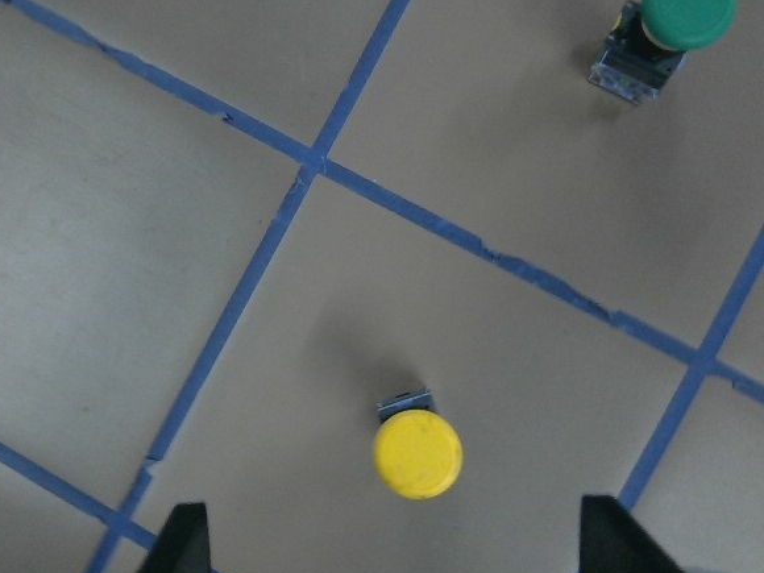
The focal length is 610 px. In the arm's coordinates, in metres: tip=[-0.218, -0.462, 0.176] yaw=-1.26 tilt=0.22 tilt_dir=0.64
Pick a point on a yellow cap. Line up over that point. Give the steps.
Yellow cap: at (416, 444)
Going straight down, the gripper lands at: (392, 449)
Error right in the picture ≈ 0.010 m
Error up in the picture ≈ 0.002 m
Picture right, in the arm's axes = (cos(yaw), sin(yaw)) = (cos(-1.26), sin(-1.26)) = (0.306, -0.952)
Picture up, in the arm's axes = (-sin(yaw), cos(yaw)) = (0.952, 0.306)
Move = error right · picture right + error up · picture up = 0.010 · (0.306, -0.952) + 0.002 · (0.952, 0.306) = (0.005, -0.009) m
New position = tip + move = (-0.218, -0.462) + (0.005, -0.009) = (-0.213, -0.471) m
Distance to move = √(0.005² + (-0.009)²) = 0.010 m
Lined up before the move (within 0.02 m)? 0.010 < 0.02, so yes
